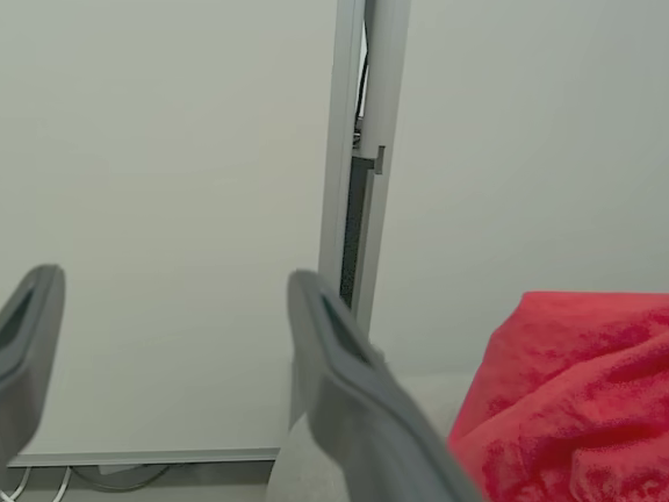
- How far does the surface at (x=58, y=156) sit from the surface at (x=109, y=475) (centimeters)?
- Roughly 49.1 cm.
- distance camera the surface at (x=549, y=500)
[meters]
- Roughly 0.293 m.
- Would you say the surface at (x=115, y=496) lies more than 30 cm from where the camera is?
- Yes.
